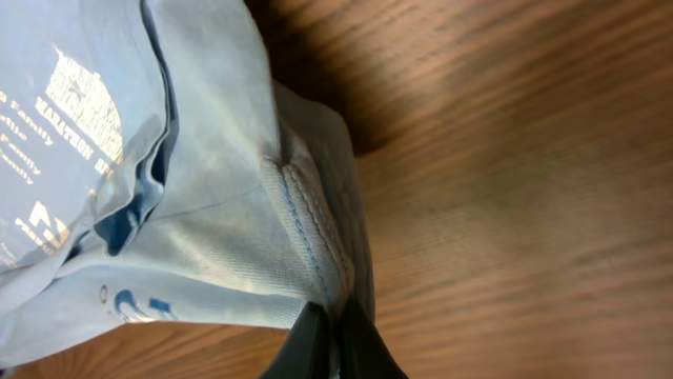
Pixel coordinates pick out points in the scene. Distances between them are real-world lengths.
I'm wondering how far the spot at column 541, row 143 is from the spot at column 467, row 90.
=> 1.4 inches.
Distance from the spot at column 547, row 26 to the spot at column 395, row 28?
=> 2.0 inches.
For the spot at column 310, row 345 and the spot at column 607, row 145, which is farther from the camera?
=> The spot at column 607, row 145.
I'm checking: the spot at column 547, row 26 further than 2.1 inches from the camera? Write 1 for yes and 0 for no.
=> 1
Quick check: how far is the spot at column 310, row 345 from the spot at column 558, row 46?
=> 4.9 inches.
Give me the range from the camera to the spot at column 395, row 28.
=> 5.2 inches.
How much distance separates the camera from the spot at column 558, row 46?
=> 4.6 inches.
